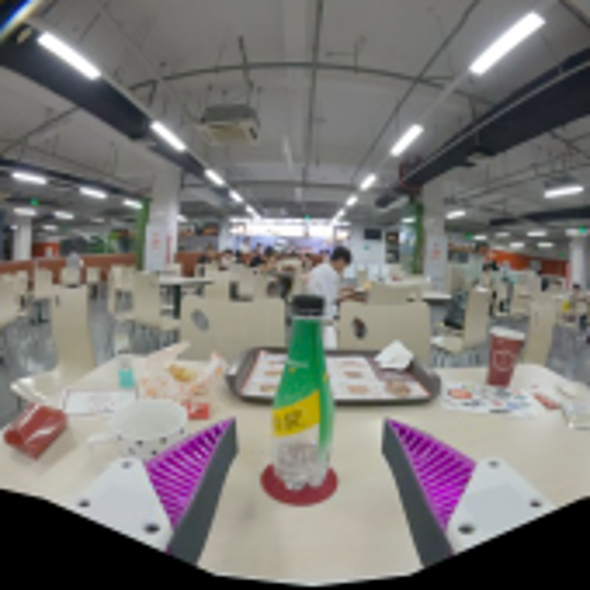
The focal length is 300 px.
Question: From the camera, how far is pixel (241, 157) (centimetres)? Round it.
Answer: about 604 centimetres

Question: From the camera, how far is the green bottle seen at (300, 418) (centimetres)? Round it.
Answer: about 26 centimetres

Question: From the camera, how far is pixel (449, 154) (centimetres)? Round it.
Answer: about 418 centimetres

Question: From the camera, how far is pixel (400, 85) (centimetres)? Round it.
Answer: about 313 centimetres

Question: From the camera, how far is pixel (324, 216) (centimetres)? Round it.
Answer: about 752 centimetres

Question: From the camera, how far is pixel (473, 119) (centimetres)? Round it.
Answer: about 342 centimetres

